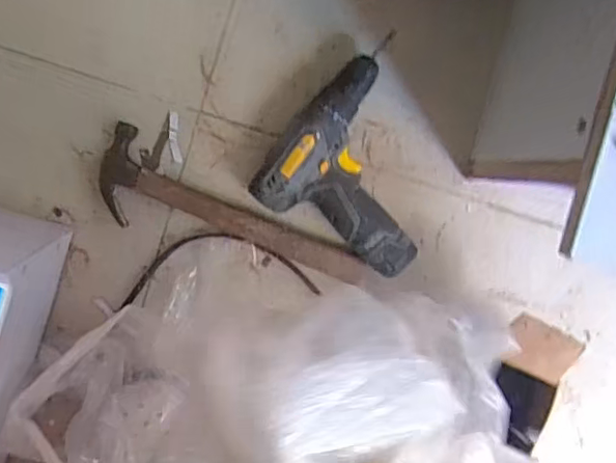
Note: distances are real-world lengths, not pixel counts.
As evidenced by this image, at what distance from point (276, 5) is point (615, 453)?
2.209ft

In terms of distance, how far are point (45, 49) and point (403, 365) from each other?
0.559 m

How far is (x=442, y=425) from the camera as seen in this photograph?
0.391 meters

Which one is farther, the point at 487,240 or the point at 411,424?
the point at 487,240

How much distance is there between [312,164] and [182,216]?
15.9cm

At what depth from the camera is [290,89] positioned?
67.2 cm

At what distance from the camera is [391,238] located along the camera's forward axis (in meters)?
0.650

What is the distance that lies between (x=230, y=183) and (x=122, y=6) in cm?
22.5

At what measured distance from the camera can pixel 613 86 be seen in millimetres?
408

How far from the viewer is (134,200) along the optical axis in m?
0.676

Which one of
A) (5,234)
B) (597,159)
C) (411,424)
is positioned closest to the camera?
(411,424)

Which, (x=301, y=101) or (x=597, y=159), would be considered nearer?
(x=597, y=159)

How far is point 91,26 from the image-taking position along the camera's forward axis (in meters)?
0.674

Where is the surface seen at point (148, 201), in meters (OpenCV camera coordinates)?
(-0.176, -0.033, 0.677)

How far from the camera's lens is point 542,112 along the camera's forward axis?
0.671 metres

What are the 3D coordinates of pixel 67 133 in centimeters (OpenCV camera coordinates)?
(-26.6, -10.9, 68.0)

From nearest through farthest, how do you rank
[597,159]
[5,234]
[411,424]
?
[411,424] → [597,159] → [5,234]

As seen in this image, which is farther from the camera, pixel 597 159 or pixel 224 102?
pixel 224 102

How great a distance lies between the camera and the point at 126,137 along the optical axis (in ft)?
2.185

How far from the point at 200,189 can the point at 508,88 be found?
0.363 m

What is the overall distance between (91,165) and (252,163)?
0.178 metres

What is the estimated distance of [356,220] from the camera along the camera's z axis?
0.650 m

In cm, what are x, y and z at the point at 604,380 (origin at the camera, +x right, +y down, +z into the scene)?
(35.4, 17.8, 73.1)
